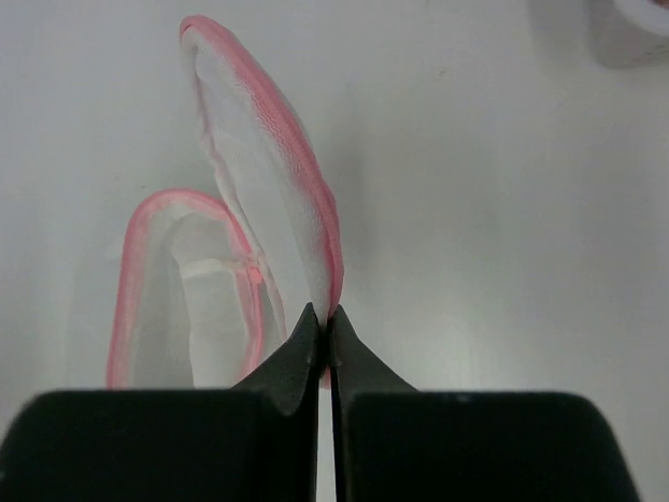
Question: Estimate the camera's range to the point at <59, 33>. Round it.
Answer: 42 cm

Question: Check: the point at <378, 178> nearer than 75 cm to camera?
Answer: yes

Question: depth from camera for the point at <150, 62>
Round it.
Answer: 40 cm

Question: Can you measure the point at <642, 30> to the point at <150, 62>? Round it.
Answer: 40 cm

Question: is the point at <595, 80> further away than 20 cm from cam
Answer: yes

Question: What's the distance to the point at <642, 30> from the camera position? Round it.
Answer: 28 cm

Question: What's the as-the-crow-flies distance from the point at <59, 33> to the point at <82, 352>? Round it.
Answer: 32 cm

